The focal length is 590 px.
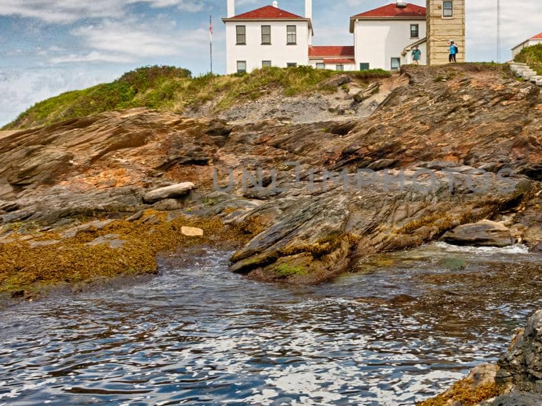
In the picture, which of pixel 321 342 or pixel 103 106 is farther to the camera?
pixel 103 106

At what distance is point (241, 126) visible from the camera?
34065mm

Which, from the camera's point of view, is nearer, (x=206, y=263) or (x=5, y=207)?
(x=206, y=263)

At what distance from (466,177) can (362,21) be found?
3482 cm

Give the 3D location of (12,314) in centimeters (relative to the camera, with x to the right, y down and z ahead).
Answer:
(-528, 229, 1331)

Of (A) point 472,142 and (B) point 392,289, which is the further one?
(A) point 472,142

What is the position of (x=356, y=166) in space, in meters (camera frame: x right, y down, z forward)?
(4.17, -1.77, 28.05)

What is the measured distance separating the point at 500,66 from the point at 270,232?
2749 centimetres

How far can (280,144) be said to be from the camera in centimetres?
3170

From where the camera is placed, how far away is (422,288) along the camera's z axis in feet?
44.4

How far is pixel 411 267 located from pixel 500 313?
15.9 feet

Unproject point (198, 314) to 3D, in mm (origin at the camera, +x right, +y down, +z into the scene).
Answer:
(-1404, 2245, 12378)

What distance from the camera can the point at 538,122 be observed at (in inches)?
985

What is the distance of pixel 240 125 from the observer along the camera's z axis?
34.3 m

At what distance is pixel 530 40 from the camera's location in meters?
56.8

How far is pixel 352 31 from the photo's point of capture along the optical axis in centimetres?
5527

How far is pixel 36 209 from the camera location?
76.6 ft

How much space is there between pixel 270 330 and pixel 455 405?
5941 mm

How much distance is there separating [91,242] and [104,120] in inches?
524

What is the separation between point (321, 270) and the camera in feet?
50.9

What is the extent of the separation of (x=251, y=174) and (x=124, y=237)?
11185 millimetres

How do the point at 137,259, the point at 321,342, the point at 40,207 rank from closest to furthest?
the point at 321,342 → the point at 137,259 → the point at 40,207

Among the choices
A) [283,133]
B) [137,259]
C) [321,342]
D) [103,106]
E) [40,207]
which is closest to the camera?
[321,342]
